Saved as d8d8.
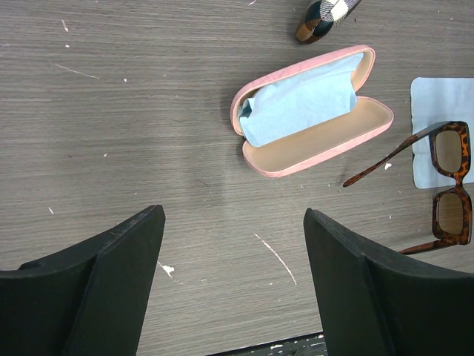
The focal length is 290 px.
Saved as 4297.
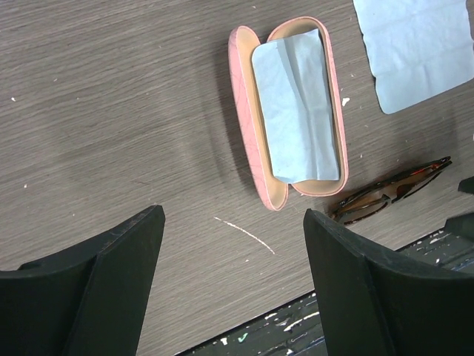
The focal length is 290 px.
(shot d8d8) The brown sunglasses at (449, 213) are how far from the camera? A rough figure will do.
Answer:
Roughly 36cm.
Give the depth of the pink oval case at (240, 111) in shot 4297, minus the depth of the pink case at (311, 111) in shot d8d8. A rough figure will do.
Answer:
-7cm.
